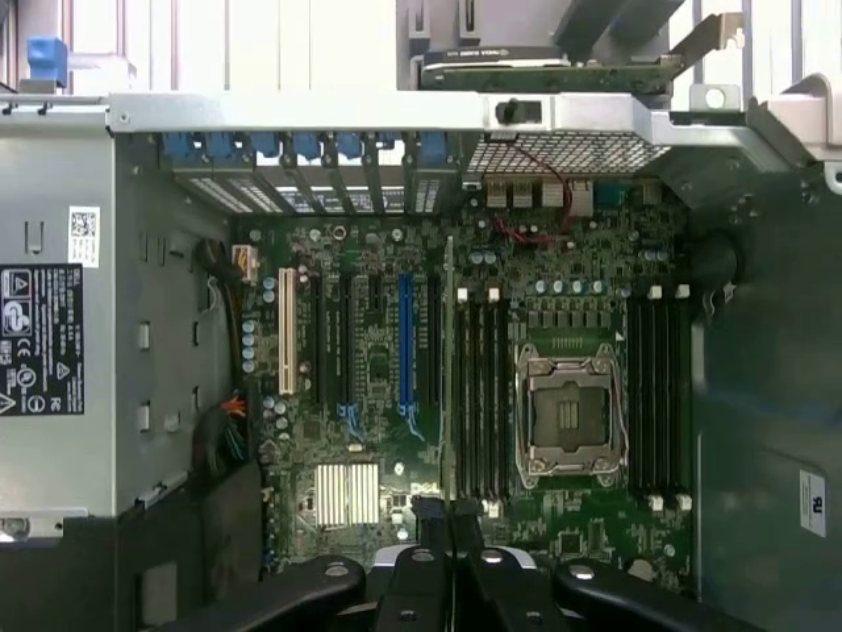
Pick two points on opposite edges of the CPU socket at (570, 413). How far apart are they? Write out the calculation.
Real size ≈ 8.2 cm
Opposite edges: (570, 358), (570, 474)
Apparent size = 474 − 358 = 116 px
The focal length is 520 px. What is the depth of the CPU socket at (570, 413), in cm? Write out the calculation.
Depth = focal length × real size / apparent size = 520 × 8.2 / 116 = 36.8 cm
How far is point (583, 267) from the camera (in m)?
0.373
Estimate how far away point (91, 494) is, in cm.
21.8
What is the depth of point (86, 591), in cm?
21.2
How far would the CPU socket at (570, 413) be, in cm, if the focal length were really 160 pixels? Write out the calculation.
Depth = focal length × real size / apparent size = 160 × 8.2 / 116 = 11.3 cm
